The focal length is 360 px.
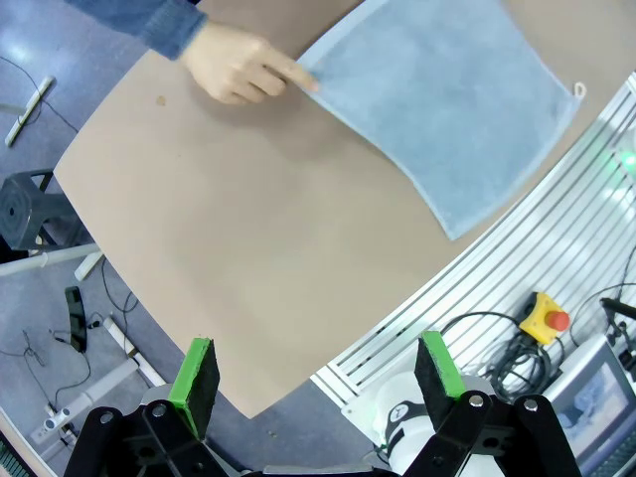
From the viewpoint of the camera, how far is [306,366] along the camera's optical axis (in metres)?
0.547

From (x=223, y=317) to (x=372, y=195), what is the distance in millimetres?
297

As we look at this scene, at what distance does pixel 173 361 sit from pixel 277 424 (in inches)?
22.45

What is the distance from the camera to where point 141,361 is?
1.503 metres

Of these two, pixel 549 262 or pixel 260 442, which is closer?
pixel 549 262

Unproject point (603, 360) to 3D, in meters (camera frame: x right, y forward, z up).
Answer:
(0.616, 0.571, -0.248)

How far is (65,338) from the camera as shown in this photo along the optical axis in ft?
5.200

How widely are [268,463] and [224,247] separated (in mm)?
1500

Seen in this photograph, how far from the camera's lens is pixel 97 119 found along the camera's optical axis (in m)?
0.538

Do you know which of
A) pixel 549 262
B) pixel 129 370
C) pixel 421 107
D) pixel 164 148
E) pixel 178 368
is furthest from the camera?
pixel 178 368

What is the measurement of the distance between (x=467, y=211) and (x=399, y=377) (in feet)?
1.146

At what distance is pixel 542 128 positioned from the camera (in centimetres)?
47.4

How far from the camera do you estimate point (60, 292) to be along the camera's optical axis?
1.554 meters

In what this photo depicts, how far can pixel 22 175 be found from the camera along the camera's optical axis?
3.703 feet

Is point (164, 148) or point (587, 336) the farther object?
point (587, 336)

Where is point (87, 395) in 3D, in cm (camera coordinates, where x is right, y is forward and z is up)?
(-88.5, 110.9, -57.9)

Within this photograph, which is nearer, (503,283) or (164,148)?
(164,148)

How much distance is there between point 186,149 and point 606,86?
0.742 meters

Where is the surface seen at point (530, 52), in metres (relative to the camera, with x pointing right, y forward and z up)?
(0.350, 0.460, 0.317)

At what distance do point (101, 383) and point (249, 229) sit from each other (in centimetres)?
120.1

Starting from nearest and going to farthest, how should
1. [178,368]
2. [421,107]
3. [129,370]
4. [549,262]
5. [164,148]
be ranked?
[421,107], [164,148], [549,262], [129,370], [178,368]

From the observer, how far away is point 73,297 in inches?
58.97

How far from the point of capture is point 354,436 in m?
1.510
